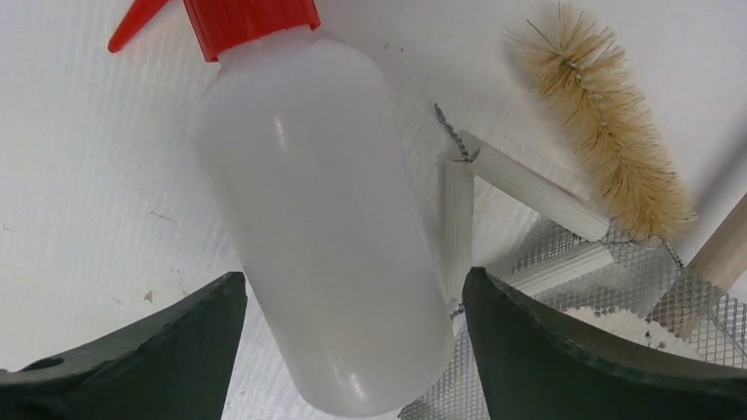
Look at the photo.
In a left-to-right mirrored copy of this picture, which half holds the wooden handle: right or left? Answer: Left.
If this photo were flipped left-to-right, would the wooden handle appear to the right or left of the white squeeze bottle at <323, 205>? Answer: Left.
